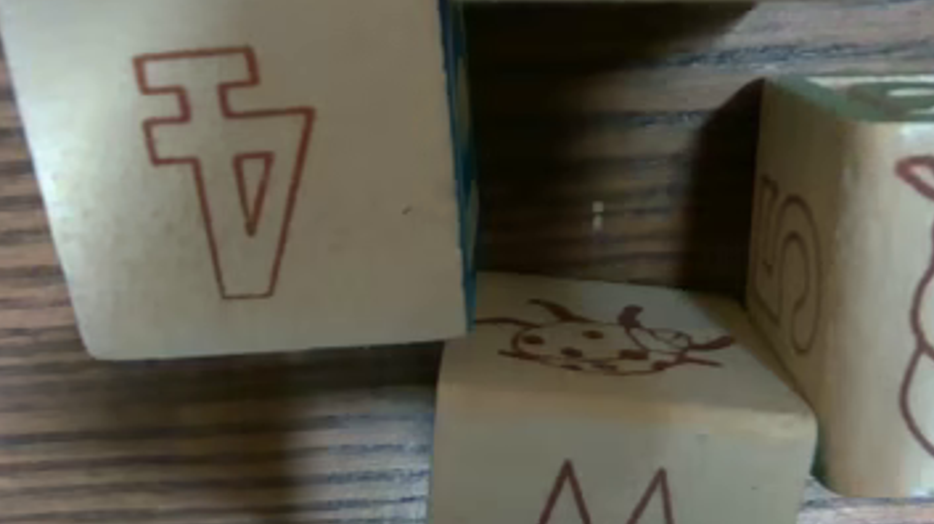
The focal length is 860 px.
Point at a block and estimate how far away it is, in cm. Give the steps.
Location: (623, 432)
Edge pixels: (436, 469), (797, 502)
Span in the image = √((797 - 436)² + (502 - 469)²) = 363 px
True span ≈ 3.0 cm
Depth = focal length · true span / span in the image = 860 · 3.0 / 363 = 7.1 cm
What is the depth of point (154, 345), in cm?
6.6
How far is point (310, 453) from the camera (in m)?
0.104
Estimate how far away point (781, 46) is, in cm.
8.5
